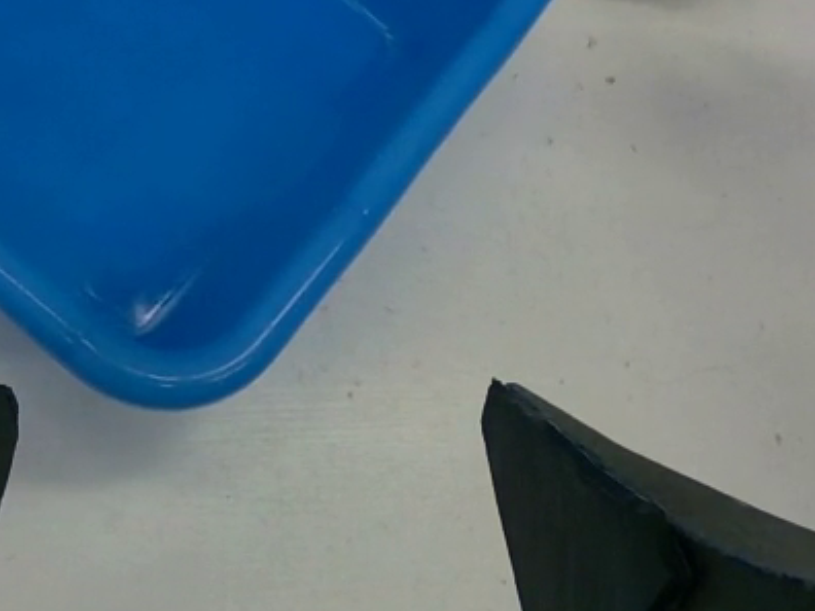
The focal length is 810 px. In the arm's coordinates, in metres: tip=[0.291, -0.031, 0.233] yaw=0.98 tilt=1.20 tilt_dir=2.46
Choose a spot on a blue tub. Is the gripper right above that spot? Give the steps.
Blue tub: at (138, 27)
Where the gripper would land: (158, 484)
Offset right in the image ≈ -0.025 m
Offset up in the image ≈ 0.233 m
Image right, in the arm's axes = (cos(yaw), sin(yaw)) = (cos(0.98), sin(0.98)) = (0.557, 0.830)
Image up, in the arm's axes = (-sin(yaw), cos(yaw)) = (-0.830, 0.557)
Move = offset right × image right + offset up × image up = -0.025 × (0.557, 0.830) + 0.233 × (-0.830, 0.557) = (-0.207, 0.109) m
New position = tip + move = (0.291, -0.031) + (-0.207, 0.109) = (0.084, 0.078) m
Length of the move = √((-0.207)² + 0.109²) = 0.234 m
Lined up (within 0.02 m)? 0.234 ≥ 0.02, so no
